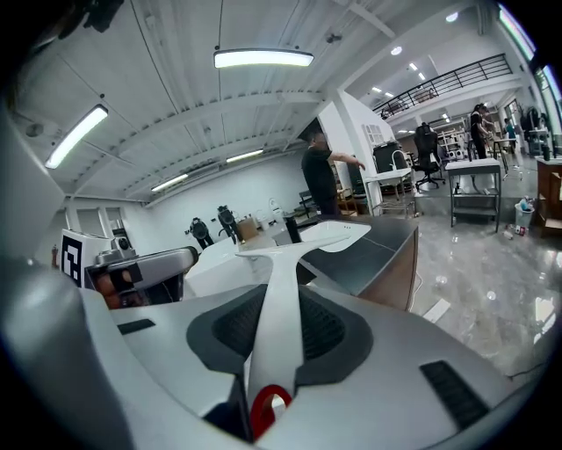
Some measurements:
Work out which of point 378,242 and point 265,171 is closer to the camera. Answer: point 378,242
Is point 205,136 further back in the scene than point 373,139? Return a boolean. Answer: False
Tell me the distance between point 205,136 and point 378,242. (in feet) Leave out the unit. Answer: 11.9
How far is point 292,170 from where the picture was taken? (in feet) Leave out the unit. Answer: 18.2
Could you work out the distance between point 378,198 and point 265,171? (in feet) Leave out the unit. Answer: 13.8
